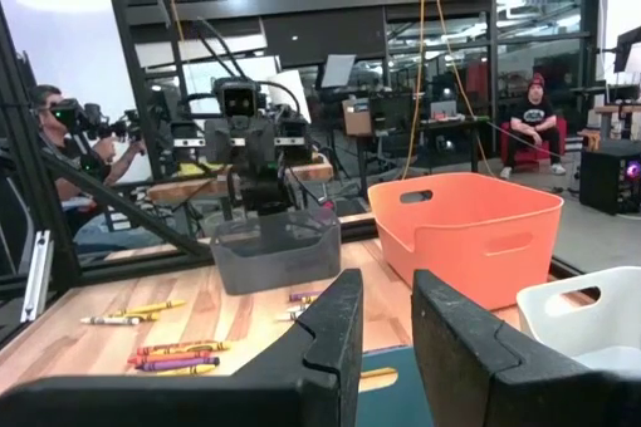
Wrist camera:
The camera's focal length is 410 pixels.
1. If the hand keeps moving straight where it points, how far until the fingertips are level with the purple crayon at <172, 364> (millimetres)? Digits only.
259
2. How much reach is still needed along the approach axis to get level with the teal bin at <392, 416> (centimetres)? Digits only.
13.2
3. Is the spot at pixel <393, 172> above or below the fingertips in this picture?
above
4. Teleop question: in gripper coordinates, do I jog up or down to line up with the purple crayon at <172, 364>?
down
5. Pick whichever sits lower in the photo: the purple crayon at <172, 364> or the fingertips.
the purple crayon at <172, 364>
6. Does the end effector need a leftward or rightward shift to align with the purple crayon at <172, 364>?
left
